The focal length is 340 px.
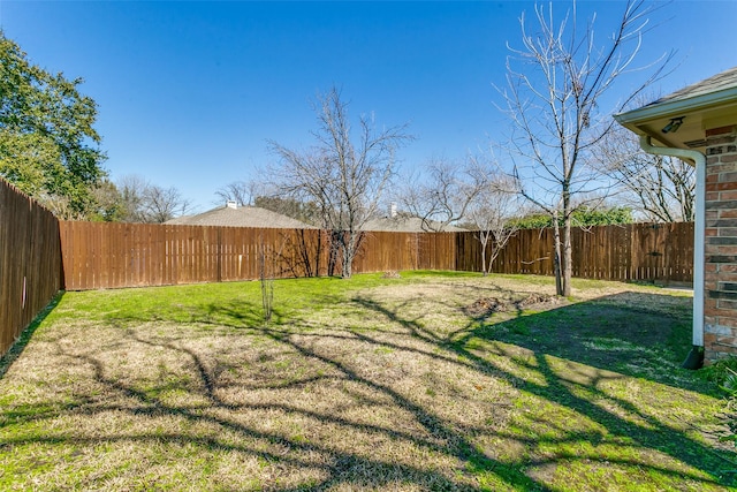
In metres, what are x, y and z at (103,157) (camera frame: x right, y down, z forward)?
(-12.28, -4.10, 15.81)

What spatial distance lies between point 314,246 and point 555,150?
785 centimetres

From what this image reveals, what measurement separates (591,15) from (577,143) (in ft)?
6.56

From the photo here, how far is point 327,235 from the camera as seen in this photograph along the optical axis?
12039 millimetres

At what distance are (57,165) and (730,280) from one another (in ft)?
63.3

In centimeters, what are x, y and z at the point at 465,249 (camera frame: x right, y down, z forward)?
(394, 14, 1384)

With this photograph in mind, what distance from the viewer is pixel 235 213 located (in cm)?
1845

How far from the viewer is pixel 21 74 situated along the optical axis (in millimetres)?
14000

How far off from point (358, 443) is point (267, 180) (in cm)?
1097

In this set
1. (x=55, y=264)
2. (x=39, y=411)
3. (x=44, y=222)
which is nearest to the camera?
(x=39, y=411)

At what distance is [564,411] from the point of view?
7.32 feet

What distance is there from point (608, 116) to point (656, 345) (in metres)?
4.74

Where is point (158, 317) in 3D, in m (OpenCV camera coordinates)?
(-3.15, 1.07, 5.12)

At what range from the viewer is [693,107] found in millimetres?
2613

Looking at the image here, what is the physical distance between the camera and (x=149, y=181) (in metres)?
30.5

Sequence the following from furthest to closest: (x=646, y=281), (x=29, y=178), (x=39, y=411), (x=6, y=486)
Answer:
(x=29, y=178), (x=646, y=281), (x=39, y=411), (x=6, y=486)

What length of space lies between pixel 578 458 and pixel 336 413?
1366 mm

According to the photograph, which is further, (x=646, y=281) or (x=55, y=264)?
(x=646, y=281)

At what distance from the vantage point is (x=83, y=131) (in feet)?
50.2

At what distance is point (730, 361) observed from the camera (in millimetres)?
2711

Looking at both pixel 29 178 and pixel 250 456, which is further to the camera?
pixel 29 178

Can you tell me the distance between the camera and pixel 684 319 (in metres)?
4.65

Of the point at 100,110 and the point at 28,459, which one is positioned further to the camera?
the point at 100,110
